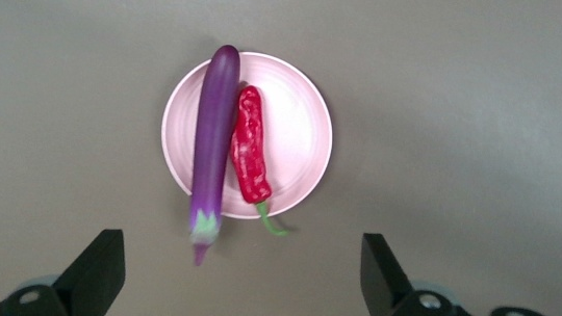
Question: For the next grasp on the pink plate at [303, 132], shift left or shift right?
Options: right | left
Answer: right

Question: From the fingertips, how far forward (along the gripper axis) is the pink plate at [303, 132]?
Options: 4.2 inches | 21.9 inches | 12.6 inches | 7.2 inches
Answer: 12.6 inches

